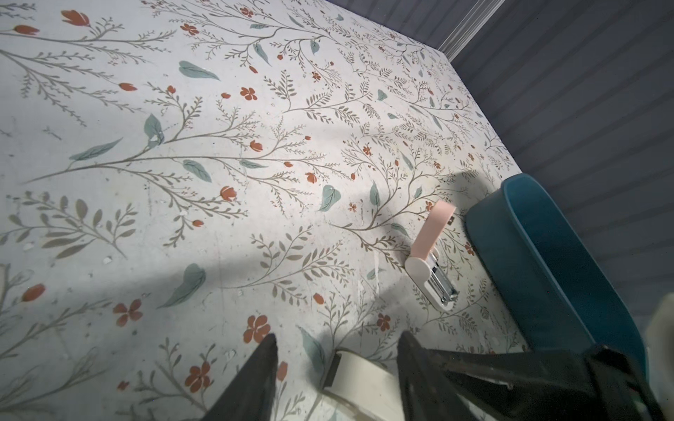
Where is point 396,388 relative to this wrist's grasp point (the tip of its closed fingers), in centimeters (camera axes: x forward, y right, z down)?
(5.1, 3.7, 5.2)

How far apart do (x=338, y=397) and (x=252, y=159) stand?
0.573 ft

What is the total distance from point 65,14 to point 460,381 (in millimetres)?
370

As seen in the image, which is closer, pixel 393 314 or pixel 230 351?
pixel 230 351

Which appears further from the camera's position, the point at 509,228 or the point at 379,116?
the point at 379,116

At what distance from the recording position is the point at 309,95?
0.28 m

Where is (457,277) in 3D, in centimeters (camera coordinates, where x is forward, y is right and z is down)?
(27.6, 14.0, 7.3)

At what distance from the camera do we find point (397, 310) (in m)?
0.21

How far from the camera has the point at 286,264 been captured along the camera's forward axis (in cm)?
18.0

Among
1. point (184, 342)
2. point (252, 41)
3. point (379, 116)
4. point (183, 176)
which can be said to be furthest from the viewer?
point (379, 116)

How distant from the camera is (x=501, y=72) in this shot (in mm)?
618

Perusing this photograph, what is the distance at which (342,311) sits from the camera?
0.19 m

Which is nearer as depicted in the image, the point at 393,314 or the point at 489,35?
the point at 393,314

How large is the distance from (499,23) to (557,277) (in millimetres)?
602

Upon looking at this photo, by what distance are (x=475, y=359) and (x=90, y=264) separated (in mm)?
218

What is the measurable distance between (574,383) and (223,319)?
0.623ft

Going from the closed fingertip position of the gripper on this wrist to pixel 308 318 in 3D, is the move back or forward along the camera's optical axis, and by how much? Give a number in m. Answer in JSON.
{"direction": "forward", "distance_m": 0.077}

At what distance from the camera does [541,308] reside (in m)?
0.26

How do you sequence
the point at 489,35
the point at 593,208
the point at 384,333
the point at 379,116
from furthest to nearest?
1. the point at 489,35
2. the point at 593,208
3. the point at 379,116
4. the point at 384,333

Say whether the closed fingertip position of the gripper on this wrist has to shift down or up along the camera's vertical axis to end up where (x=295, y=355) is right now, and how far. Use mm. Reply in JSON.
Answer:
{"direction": "down", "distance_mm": 39}

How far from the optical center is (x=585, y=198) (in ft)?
1.73

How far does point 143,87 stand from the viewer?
18.3 centimetres

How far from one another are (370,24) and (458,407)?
58.2 cm

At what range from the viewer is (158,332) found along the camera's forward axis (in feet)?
0.42

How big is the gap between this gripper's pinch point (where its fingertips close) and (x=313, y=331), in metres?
0.08

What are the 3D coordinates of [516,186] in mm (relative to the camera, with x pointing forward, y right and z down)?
(346, 262, -33)

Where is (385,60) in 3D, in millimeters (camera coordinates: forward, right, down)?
(440, 90, -261)
